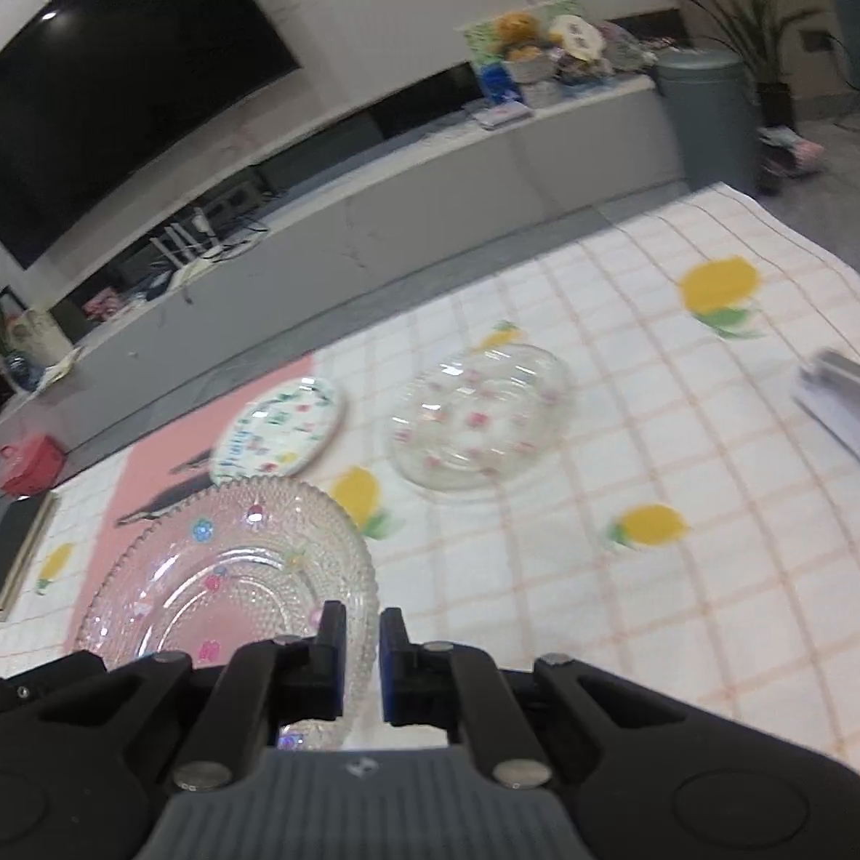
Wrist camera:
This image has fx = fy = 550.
### Which way along the image's horizontal axis does the white floral plate located at x=474, y=422 need to go to meet the dark television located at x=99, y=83? Reply with left or right.
left

### In camera terms, the target is the dark television located at x=99, y=83: what left/right, up/down and forward/back move should the painted white plate located at x=284, y=428 make to get there? I need it in inches.
left by 28 inches, up by 45 inches, forward by 24 inches

### If the robot picked up the dark television and carried it to the white floral plate located at x=474, y=422, would that object end up farther from the camera or closer to it than where it started?
closer

### I'm curious, is the white floral plate located at x=474, y=422 wider than 14 inches? True or false?
false

### To be placed on the white floral plate located at x=474, y=422, does the dark television have to go down or up in the frame?
down

